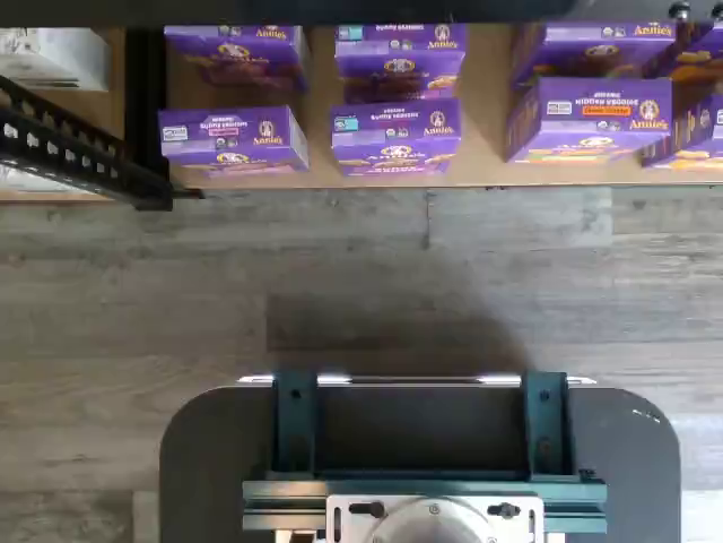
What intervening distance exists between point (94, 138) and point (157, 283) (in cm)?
31.9

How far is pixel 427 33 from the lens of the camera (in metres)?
0.716

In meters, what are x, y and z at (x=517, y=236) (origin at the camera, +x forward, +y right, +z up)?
(0.991, 0.214, 0.068)

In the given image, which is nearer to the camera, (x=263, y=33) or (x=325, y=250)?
(x=263, y=33)

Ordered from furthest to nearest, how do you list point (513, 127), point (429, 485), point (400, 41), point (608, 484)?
point (513, 127) → point (400, 41) → point (608, 484) → point (429, 485)

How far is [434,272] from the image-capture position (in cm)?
99.4

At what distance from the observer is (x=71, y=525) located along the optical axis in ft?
3.318

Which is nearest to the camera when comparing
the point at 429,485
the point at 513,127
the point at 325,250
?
the point at 429,485

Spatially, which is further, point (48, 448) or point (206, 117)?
point (48, 448)

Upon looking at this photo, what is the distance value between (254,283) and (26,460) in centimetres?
42.7

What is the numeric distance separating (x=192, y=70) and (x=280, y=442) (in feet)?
1.837

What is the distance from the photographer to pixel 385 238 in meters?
0.996

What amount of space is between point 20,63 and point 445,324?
62.9 cm

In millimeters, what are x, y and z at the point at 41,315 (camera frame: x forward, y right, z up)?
(1011, -486, -46)

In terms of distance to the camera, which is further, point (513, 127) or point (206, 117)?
point (513, 127)

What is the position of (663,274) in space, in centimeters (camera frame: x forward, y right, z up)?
(98.6, 42.1, 1.4)

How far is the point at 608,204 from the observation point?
987 mm

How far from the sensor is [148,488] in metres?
1.007

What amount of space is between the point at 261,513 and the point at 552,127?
1.568 feet

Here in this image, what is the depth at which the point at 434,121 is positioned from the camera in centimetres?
72.1

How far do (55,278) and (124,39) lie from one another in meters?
0.360

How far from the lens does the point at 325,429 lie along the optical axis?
2.173 feet

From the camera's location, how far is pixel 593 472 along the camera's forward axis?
2.075ft
